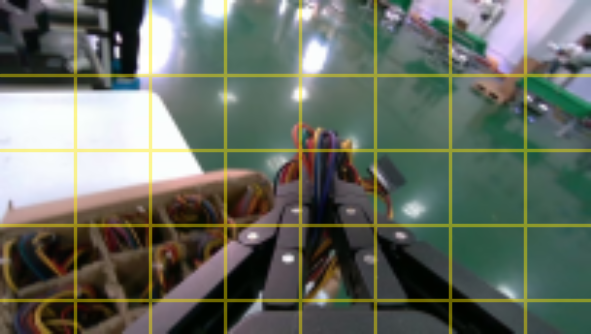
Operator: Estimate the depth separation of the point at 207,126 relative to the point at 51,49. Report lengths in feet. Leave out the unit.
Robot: 2.5
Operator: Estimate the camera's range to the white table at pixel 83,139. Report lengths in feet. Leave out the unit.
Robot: 2.8
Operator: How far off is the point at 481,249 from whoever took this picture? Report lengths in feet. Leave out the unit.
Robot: 7.0
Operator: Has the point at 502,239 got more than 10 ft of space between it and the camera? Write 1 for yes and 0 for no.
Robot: 0
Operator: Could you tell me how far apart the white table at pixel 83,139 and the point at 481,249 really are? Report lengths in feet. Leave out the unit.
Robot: 7.8
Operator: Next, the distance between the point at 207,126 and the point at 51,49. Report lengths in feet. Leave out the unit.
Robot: 3.2
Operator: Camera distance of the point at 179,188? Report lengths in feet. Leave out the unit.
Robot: 1.7
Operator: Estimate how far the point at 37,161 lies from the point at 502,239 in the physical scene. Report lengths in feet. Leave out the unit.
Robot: 9.0
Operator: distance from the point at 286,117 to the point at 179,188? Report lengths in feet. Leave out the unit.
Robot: 7.4
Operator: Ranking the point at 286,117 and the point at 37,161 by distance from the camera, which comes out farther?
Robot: point at 286,117
